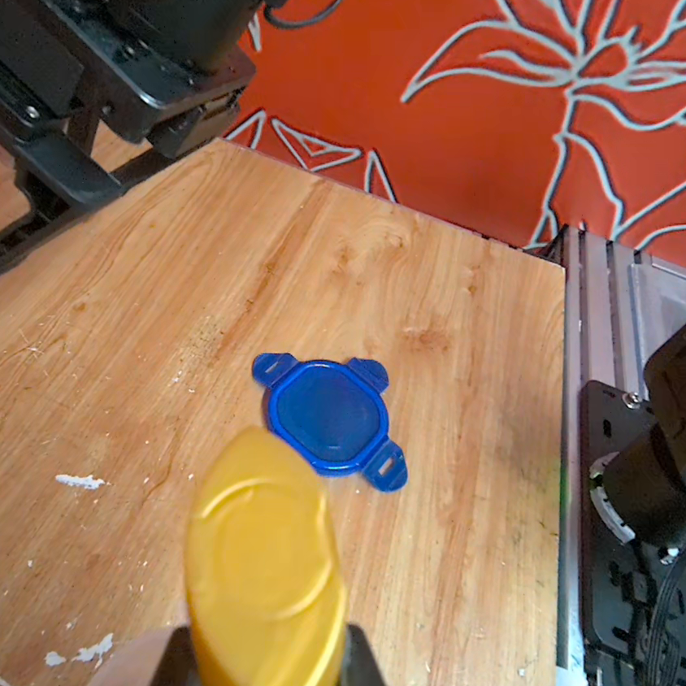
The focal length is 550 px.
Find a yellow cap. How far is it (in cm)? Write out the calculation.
Location: (262, 566)
Edges: (188, 608), (345, 588)
Apparent span = √((345 - 188)² + (608 - 588)²) = 158 px
Actual span ≈ 2.4 cm
Depth = focal length · actual span / apparent span = 550 · 2.4 / 158 = 8.4 cm
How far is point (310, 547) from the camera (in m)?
0.087
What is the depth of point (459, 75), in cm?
54.1
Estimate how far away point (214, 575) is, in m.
0.083
